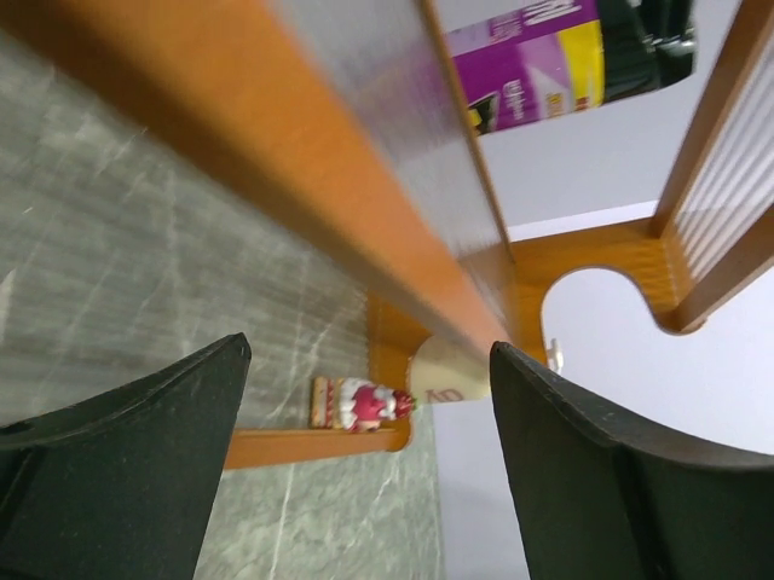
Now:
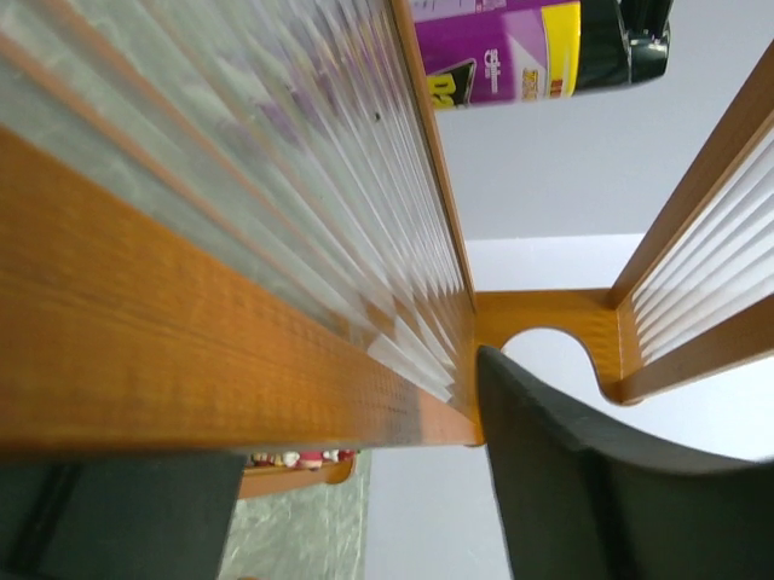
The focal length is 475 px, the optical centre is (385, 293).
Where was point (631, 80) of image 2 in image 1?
[661, 82]
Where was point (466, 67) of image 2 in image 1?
[488, 100]
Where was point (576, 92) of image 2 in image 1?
[604, 104]
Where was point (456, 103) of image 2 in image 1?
[482, 133]
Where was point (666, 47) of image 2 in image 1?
[694, 42]
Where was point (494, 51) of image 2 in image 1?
[515, 81]
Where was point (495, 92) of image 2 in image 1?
[519, 118]
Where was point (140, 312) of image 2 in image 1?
moved
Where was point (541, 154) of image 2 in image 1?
[567, 138]
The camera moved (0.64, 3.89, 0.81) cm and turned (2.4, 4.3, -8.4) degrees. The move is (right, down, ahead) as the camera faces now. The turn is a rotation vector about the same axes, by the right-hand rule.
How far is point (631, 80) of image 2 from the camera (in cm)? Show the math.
Same point in image 1: (661, 82)
Lens distortion: small
Without the rotation = (661, 82) rotated by (-2.4, -4.3, 8.4) degrees = (636, 151)
Disparity in y = 151 − 80 = 71 px
Pixels from centre = 151 − 293 = -142 px
Depth = (focal length × move down − pixels from centre × move ahead) ÷ disparity = (475 × 3.89 − (-142) × 0.81) ÷ 71 = (1847.75 − (-115.02)) ÷ 71 = 1962.77 ÷ 71 = 27.6 cm
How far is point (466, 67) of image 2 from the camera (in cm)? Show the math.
Same point in image 1: (488, 100)
Lens distortion: small
Without the rotation = (488, 100) rotated by (-2.4, -4.3, 8.4) degrees = (475, 139)
Disparity in y = 139 − 67 = 72 px
Pixels from centre = 139 − 293 = -154 px
Depth = (focal length × move down − pixels from centre × move ahead) ÷ disparity = (475 × 3.89 − (-154) × 0.81) ÷ 72 = (1847.75 − (-124.74)) ÷ 72 = 1972.49 ÷ 72 = 27.4 cm
